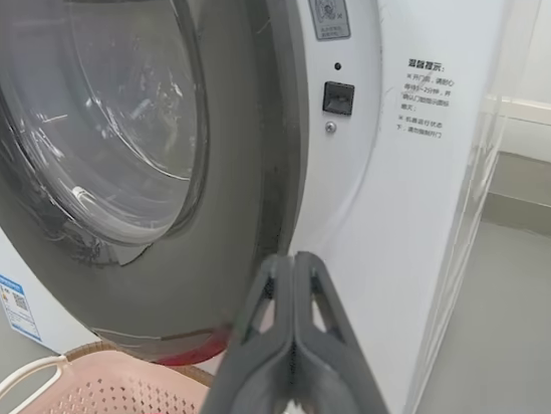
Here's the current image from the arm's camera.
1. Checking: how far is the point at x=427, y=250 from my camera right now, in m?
0.343 meters
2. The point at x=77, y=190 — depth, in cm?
49.7 centimeters
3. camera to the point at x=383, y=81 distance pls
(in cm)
30.4 centimeters
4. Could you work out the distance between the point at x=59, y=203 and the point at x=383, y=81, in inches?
13.9 inches
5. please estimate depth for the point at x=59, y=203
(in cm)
49.4 centimeters
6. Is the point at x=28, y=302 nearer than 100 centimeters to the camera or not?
Yes
